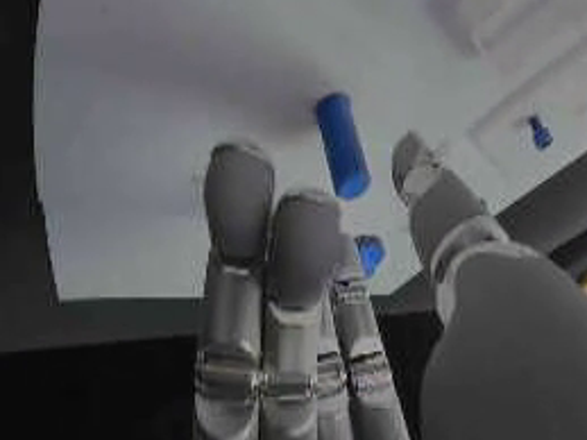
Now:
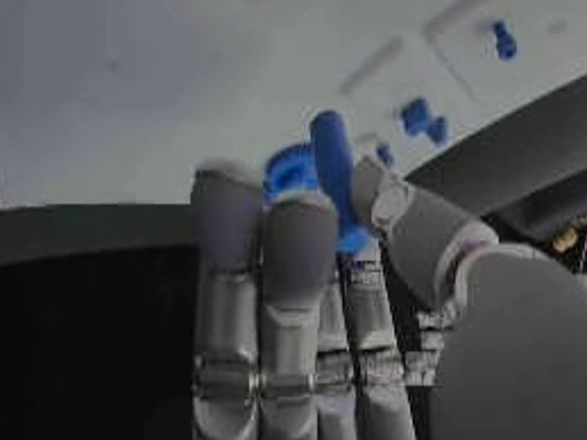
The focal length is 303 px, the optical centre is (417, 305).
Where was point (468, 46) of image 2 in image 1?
[506, 140]
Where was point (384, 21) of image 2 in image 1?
[436, 129]
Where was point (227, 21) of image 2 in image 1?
[300, 139]
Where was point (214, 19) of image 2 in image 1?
[288, 137]
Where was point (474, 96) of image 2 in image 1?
[510, 179]
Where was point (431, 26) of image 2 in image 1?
[476, 127]
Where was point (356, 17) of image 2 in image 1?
[413, 127]
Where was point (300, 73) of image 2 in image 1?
hidden
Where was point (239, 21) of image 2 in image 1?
[310, 138]
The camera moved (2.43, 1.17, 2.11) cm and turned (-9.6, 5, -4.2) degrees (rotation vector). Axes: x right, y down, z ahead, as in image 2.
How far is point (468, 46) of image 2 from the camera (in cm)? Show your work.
Match in image 1: (506, 140)
Lens distortion: too large to triangulate
Depth ≈ 18.4 cm
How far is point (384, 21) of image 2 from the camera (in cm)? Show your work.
Match in image 1: (436, 129)
Lens distortion: too large to triangulate
Depth ≈ 14.8 cm
